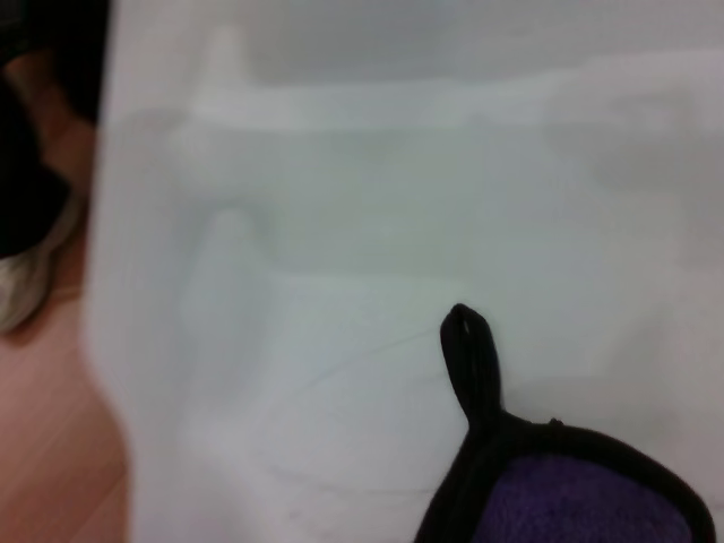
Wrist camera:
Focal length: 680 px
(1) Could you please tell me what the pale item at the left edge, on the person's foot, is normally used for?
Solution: It is a shoe, normally worn to protect the foot while walking.
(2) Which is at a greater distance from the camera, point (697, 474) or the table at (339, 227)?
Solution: table at (339, 227)
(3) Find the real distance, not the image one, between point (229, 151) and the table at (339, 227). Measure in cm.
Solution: 6.7
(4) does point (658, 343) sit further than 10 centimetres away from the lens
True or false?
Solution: True
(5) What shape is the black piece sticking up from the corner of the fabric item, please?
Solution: A narrow, elongated loop
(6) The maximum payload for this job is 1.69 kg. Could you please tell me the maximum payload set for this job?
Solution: The maximum payload for this job is 1.69 kg.
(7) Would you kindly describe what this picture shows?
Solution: A purple fabric item with black edging and a hanging loop lies on a shiny white surface, with part of a person's foot and a brownish floor visible at the left.
